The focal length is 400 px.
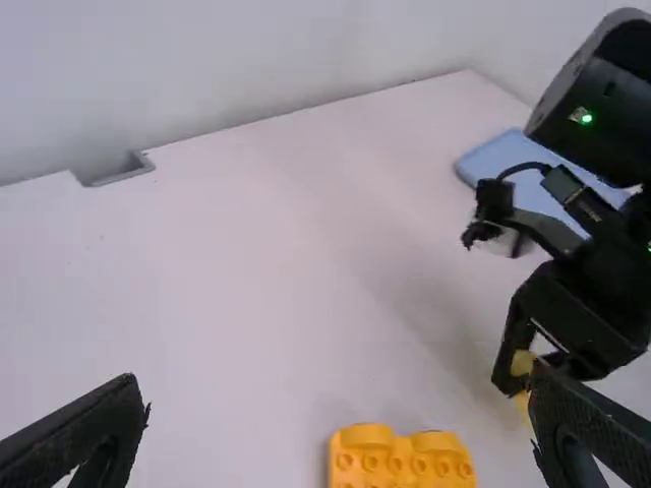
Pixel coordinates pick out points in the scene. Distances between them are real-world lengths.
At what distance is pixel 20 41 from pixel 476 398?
43.8 cm

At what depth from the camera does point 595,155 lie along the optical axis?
0.642ft

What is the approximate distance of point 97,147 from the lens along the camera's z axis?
38.3 centimetres

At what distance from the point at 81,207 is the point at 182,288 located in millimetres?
115

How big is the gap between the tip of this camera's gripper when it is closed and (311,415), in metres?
0.190

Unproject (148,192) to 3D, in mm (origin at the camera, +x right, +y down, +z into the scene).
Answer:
(-170, -50, 360)

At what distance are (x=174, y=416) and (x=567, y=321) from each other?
24.1 cm

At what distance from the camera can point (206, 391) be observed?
25.7cm

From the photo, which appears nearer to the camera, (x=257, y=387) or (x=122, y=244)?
(x=257, y=387)

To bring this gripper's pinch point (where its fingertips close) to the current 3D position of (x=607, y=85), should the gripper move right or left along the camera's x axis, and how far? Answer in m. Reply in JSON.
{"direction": "right", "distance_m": 0.124}

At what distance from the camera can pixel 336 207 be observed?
42.3 cm

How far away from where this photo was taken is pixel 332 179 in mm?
455

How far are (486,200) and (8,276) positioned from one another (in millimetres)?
334

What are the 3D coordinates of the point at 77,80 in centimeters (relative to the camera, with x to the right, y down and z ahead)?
(-21.7, -14.1, 33.2)

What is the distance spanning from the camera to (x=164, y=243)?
0.326 meters

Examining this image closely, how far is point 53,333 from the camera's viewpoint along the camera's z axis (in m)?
0.253

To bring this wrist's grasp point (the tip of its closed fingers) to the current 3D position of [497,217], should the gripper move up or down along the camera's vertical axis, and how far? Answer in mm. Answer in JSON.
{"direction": "up", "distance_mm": 55}

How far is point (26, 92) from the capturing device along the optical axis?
1.021 feet

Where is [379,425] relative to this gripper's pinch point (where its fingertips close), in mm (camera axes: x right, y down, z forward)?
(28, 76, 151)

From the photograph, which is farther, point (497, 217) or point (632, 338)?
point (497, 217)

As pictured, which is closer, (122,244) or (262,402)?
(262,402)

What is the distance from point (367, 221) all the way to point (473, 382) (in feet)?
0.617

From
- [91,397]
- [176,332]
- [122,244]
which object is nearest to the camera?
[91,397]

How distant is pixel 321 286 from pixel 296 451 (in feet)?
0.447

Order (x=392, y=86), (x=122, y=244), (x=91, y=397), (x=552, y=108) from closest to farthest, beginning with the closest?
(x=91, y=397), (x=552, y=108), (x=122, y=244), (x=392, y=86)

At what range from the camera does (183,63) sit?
1.287 ft

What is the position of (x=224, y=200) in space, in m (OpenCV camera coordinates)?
(-0.106, -0.045, 0.381)
